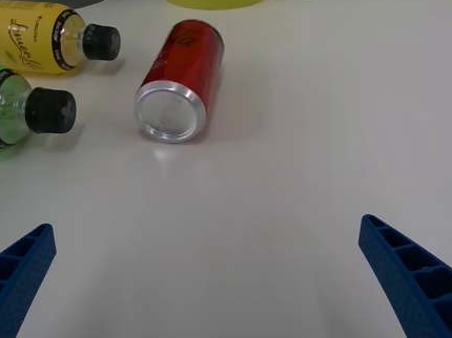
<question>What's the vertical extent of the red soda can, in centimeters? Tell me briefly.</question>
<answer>I'd say 5.5 centimetres.</answer>
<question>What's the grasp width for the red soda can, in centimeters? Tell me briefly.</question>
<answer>Something like 4.9 centimetres.</answer>
